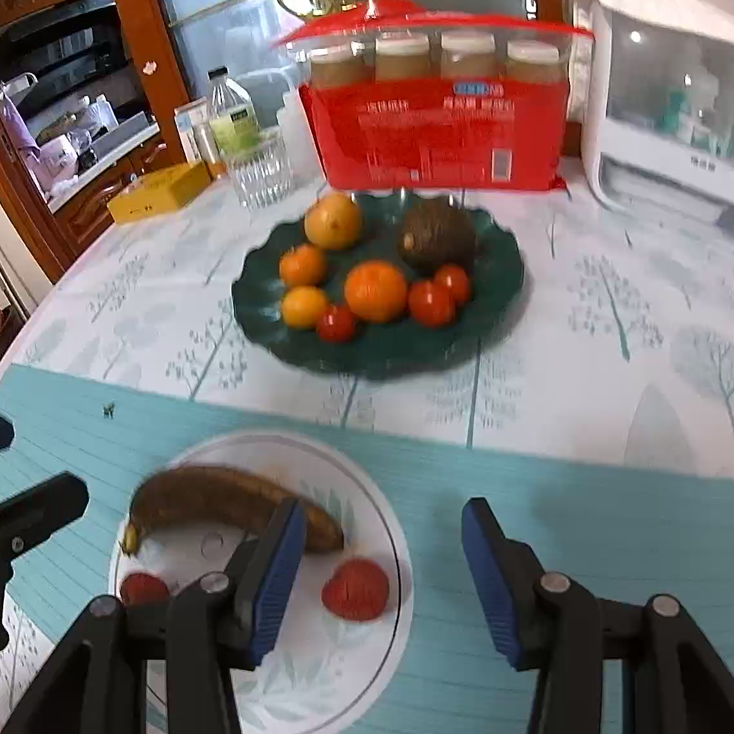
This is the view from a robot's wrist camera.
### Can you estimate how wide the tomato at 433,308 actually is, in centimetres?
3.3 centimetres

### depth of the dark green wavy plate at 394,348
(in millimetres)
268 millimetres

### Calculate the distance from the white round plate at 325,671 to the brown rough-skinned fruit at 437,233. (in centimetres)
28.9 centimetres

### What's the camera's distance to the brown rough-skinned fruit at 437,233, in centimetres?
26.6 centimetres

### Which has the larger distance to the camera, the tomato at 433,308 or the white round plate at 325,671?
the tomato

